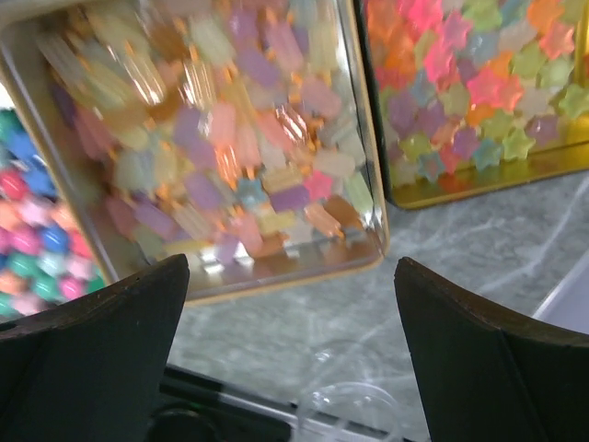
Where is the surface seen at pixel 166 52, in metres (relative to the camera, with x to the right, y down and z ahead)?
(-0.081, -0.100, 0.216)

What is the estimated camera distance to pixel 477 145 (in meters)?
0.241

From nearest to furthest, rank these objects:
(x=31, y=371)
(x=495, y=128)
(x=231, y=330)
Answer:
(x=31, y=371) < (x=495, y=128) < (x=231, y=330)

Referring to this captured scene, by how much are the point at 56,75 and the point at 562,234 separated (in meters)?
0.373

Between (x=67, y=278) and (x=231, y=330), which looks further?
(x=231, y=330)

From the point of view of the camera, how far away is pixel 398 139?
237 millimetres

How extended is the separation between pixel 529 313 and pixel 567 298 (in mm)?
33

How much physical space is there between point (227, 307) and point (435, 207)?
0.612 ft

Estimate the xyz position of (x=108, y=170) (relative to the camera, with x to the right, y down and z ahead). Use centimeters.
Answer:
(-13.3, -3.3, 24.6)

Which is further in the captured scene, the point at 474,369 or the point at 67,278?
the point at 67,278

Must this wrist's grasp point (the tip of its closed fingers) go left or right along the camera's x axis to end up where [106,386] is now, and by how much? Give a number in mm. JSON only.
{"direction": "left", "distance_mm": 44}

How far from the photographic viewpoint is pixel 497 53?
218mm

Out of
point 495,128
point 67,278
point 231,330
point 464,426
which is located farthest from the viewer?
point 231,330

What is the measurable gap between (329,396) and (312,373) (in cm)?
3.4

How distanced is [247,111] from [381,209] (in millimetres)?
106

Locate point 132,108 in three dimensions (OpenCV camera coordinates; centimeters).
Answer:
(-10.7, -7.0, 22.8)

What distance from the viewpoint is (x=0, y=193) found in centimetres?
25.1

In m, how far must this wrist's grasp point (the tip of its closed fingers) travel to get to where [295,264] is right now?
0.114

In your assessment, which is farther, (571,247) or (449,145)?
(571,247)

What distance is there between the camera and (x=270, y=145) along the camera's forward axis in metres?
0.239

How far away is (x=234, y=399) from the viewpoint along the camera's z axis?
0.345 m

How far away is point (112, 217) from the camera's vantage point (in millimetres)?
254

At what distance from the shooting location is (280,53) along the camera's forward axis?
0.218 metres

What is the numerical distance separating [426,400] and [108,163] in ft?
0.773

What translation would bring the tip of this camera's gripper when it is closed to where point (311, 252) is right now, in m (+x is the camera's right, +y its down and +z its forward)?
(0.013, 0.006, 0.119)

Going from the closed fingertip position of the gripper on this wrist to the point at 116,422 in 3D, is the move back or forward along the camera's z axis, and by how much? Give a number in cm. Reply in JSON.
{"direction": "back", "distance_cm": 5.4}

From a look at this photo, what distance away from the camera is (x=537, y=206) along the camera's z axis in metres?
0.271
